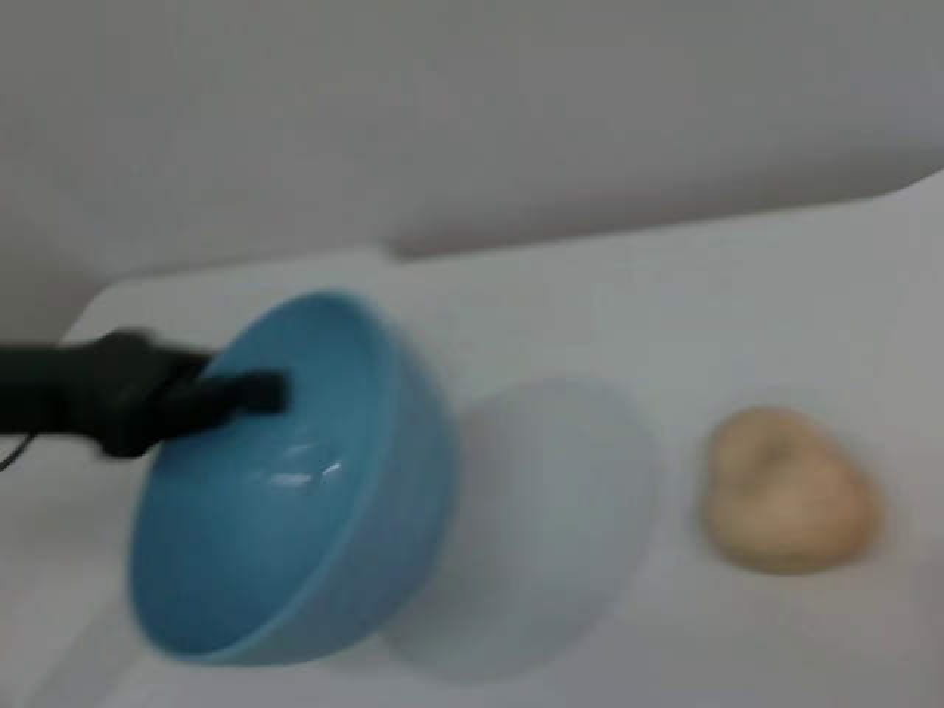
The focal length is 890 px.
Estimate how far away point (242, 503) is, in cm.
43.1
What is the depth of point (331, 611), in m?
0.32
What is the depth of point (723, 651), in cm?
31.8
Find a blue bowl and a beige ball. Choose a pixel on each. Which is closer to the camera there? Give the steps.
Blue bowl: pixel (289, 527), depth ≈ 42.7 cm
Beige ball: pixel (791, 509), depth ≈ 29.5 cm
Comparison: 29.5 < 42.7
Answer: beige ball
